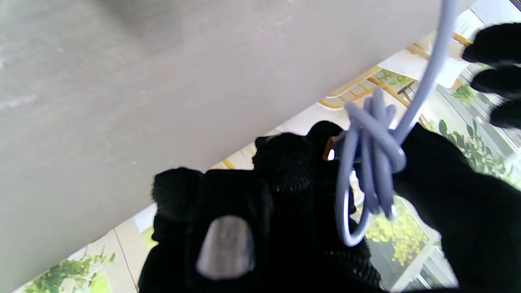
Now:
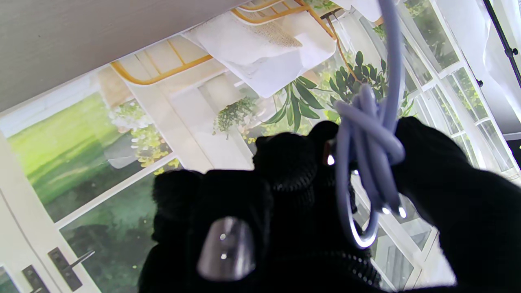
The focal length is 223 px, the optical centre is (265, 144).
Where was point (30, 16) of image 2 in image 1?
[190, 150]
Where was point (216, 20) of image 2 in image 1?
[303, 110]
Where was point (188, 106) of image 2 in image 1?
hidden
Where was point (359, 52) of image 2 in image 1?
[441, 120]
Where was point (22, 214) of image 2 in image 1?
out of view
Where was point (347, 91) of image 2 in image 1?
hidden
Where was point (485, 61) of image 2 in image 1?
out of view
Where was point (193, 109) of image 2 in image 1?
hidden
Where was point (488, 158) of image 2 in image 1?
out of view
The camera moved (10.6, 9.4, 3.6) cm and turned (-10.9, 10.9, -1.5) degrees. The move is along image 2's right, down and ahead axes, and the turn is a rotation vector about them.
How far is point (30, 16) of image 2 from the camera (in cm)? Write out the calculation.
In image 1: (190, 150)
Lens distortion: too large to triangulate
Estimated depth ~ 24.7 cm
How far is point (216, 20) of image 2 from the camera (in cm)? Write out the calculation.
In image 1: (303, 110)
Lens distortion: small
With the camera's turn undone = (303, 110) rotated by (10.9, -10.9, 1.5) degrees = (262, 66)
Disparity in x = 262 - 216 = 46 px
Pixels from centre = 262 - 265 = -3 px
Depth = (focal length * move right - pixels from centre * move ahead) / disparity = (223 * 10.6 - (-3) * 3.6) / 46 = (2363.8 - (-10.8)) / 46 = 2374.6 / 46 = 51.6 cm
